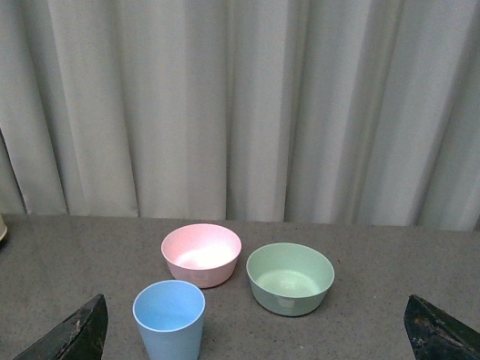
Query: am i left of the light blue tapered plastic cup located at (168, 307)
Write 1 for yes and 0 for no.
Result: 0
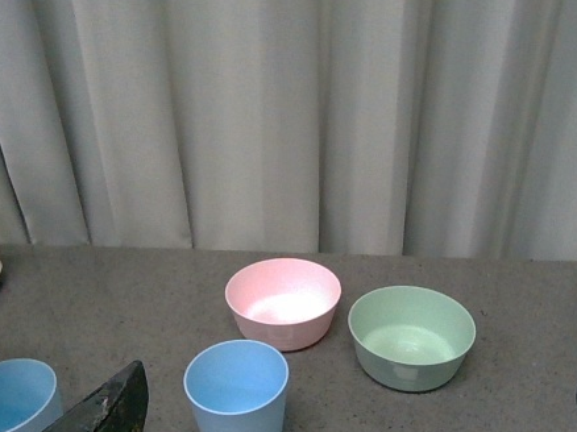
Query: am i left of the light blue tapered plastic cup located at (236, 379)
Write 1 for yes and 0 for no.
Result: 0
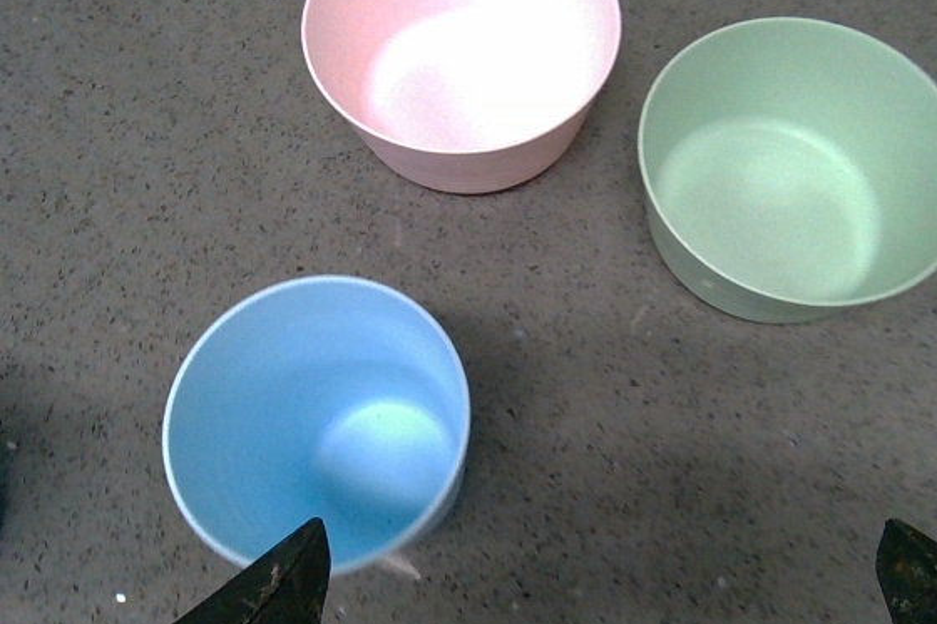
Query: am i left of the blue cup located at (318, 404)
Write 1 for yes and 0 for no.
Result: 0
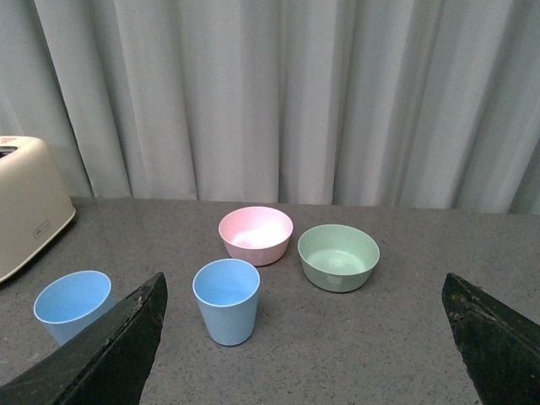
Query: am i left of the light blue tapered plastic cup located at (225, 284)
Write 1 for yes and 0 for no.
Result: 0
